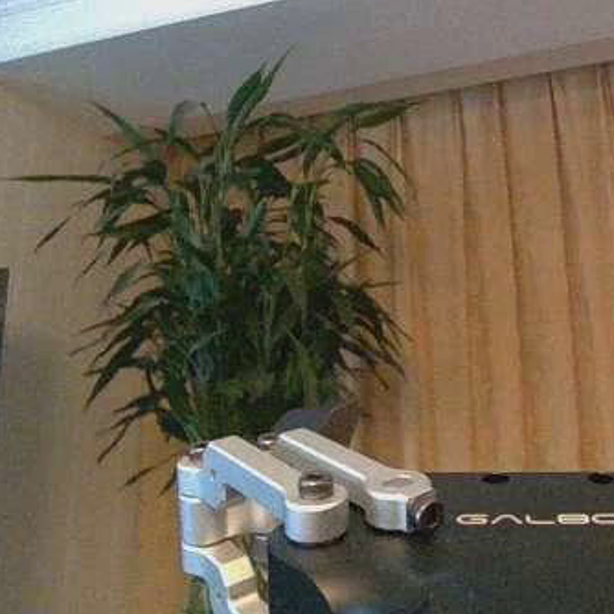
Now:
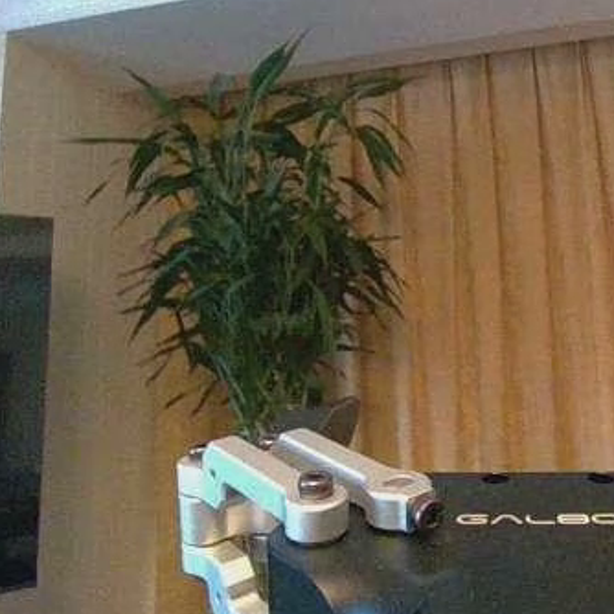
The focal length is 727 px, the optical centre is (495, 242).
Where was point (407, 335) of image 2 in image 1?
[413, 395]
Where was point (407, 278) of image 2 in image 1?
[413, 330]
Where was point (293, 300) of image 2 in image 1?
[272, 357]
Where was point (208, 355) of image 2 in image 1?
[177, 422]
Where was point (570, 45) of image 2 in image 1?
[590, 68]
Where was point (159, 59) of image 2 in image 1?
[141, 97]
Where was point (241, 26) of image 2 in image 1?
[225, 56]
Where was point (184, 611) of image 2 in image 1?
out of view
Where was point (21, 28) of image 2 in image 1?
out of view
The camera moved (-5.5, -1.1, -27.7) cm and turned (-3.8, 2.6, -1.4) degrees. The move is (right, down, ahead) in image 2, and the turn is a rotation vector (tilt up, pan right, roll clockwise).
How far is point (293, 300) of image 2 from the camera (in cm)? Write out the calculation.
Same point in image 1: (272, 357)
Lens distortion: small
With the camera's turn undone = (272, 357) rotated by (3.8, -2.6, 1.4) degrees = (235, 303)
Parallax in x = 235 - 293 = -58 px
Pixels from centre = 235 - 495 = -260 px
Depth = (focal length × move right - pixels from centre × move ahead) / parallax = (727 × (-5.5) - (-260) × (-27.7)) / (-58) = (-3998.5 - 7202) / (-58) = -11200.5 / (-58) = 193.1 cm
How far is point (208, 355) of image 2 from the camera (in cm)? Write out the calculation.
Same point in image 1: (177, 422)
Lens distortion: small
With the camera's turn undone = (177, 422) rotated by (3.8, -2.6, 1.4) degrees = (138, 367)
Parallax in x = 138 - 208 = -70 px
Pixels from centre = 138 - 495 = -357 px
Depth = (focal length × move right - pixels from centre × move ahead) / parallax = (727 × (-5.5) - (-357) × (-27.7)) / (-70) = (-3998.5 - 9888.9) / (-70) = -13887.4 / (-70) = 198.4 cm
